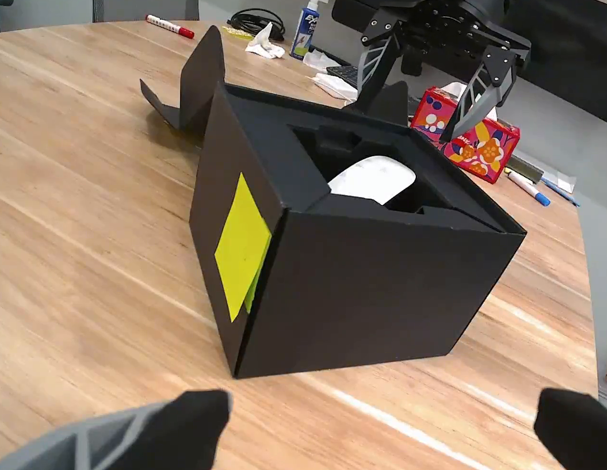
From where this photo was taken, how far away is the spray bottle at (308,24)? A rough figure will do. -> around 1.31 m
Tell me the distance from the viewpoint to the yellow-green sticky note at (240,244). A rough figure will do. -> around 0.33 m
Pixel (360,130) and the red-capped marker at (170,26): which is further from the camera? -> the red-capped marker at (170,26)
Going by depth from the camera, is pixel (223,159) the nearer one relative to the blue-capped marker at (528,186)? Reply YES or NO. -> YES
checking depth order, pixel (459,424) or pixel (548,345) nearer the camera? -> pixel (459,424)
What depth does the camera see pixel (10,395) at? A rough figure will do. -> around 0.29 m
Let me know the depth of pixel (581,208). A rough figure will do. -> around 1.34 m
